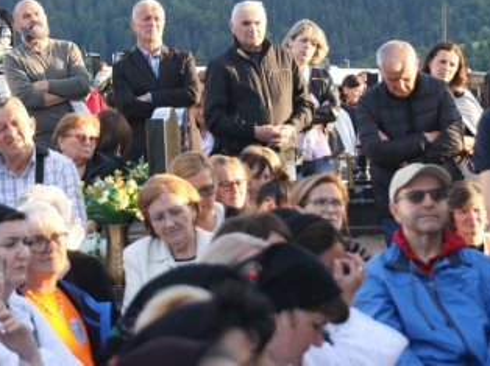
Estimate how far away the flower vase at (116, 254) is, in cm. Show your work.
Edge pixels: (115, 224), (115, 286)
Physical span ≈ 34.1 cm
Span in the image = 286 - 224 = 62 px
Focal length ≈ 1430 px
Distance = focal length × physical span / span in the image = 1430 × 34.1 / 62 = 786.5 cm
